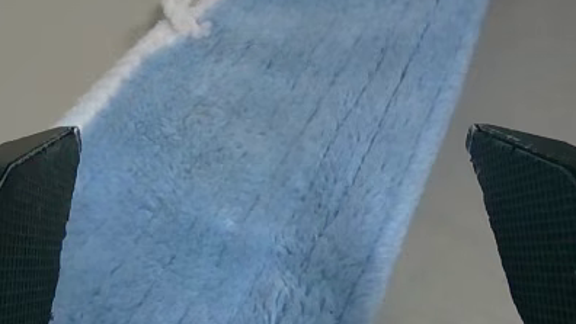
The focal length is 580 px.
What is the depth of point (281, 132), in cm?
17.3
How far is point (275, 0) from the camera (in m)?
0.222
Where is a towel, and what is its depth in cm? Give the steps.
Position in the image: (262, 138)
Endpoints: (108, 75), (422, 187)
Span in pixels = √((422 − 108)² + (187 − 75)²) = 333 px
Physical span ≈ 10.3 cm
Depth = focal length × physical span / span in pixels = 580 × 10.3 / 333 = 17.9 cm
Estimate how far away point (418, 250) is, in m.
0.140
